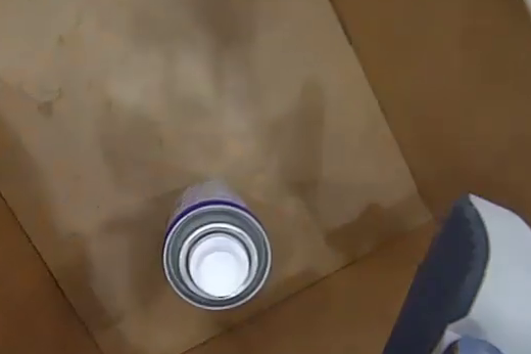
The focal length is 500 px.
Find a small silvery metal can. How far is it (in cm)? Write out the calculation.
Pixel: (214, 248)
Edges: (163, 246), (269, 246)
Apparent size = 269 - 163 = 106 px
Real size ~ 4.1 cm
Depth = focal length * real size / apparent size = 500 * 4.1 / 106 = 19.3 cm
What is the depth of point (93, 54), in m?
0.273
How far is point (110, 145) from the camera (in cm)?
28.1
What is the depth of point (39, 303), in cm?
26.5
